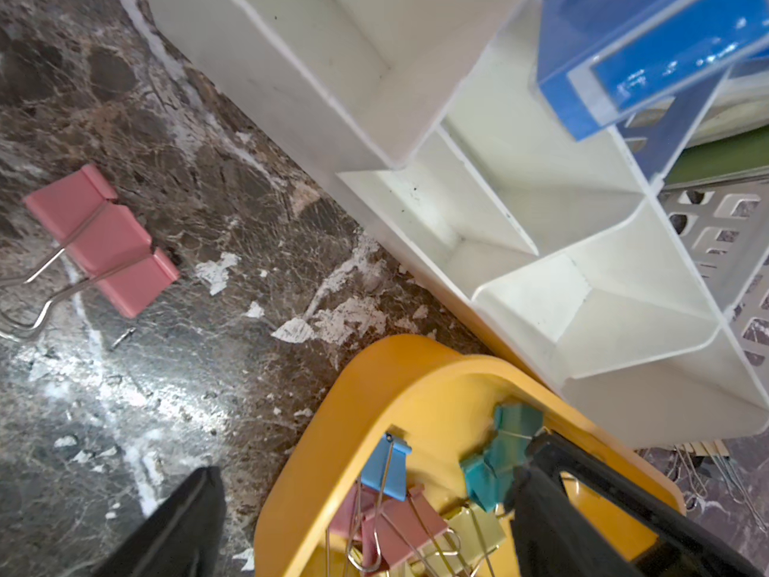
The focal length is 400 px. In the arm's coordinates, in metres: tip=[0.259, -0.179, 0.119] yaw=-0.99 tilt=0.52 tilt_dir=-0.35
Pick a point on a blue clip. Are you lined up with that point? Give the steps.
Blue clip: pixel (388, 455)
Where the gripper would land: (271, 340)
Error right in the image ≈ 0.055 m
Error up in the image ≈ -0.062 m
Image right, in the arm's axes = (cos(yaw), sin(yaw)) = (cos(-0.99), sin(-0.99)) = (0.549, -0.836)
Image up, in the arm's axes = (-sin(yaw), cos(yaw)) = (0.836, 0.549)
Move = error right · image right + error up · image up = 0.055 · (0.549, -0.836) + (-0.062) · (0.836, 0.549) = (-0.022, -0.080) m
New position = tip + move = (0.259, -0.179) + (-0.022, -0.080) = (0.237, -0.259) m
Length of the move = √((-0.022)² + (-0.080)²) = 0.083 m
Lined up (within 0.02 m)? 0.083 ≥ 0.02, so no
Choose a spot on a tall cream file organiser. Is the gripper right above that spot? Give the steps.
Tall cream file organiser: pixel (337, 12)
Where the gripper would land: (271, 340)
Error right in the image ≈ 0.033 m
Error up in the image ≈ 0.138 m
Image right, in the arm's axes = (cos(yaw), sin(yaw)) = (cos(-0.99), sin(-0.99)) = (0.549, -0.836)
Image up, in the arm's axes = (-sin(yaw), cos(yaw)) = (0.836, 0.549)
Move = error right · image right + error up · image up = 0.033 · (0.549, -0.836) + 0.138 · (0.836, 0.549) = (0.133, 0.048) m
New position = tip + move = (0.259, -0.179) + (0.133, 0.048) = (0.392, -0.131) m
Length of the move = √(0.133² + 0.048²) = 0.141 m
Lined up (within 0.02 m)? 0.141 ≥ 0.02, so no
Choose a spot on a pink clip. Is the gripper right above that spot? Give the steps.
Pink clip: pixel (95, 228)
Where the gripper would land: (271, 340)
Error right in the image ≈ -0.063 m
Error up in the image ≈ 0.053 m
Image right, in the arm's axes = (cos(yaw), sin(yaw)) = (cos(-0.99), sin(-0.99)) = (0.549, -0.836)
Image up, in the arm's axes = (-sin(yaw), cos(yaw)) = (0.836, 0.549)
Move = error right · image right + error up · image up = -0.063 · (0.549, -0.836) + 0.053 · (0.836, 0.549) = (0.010, 0.082) m
New position = tip + move = (0.259, -0.179) + (0.010, 0.082) = (0.269, -0.097) m
Length of the move = √(0.010² + 0.082²) = 0.083 m
Lined up (within 0.02 m)? 0.083 ≥ 0.02, so no
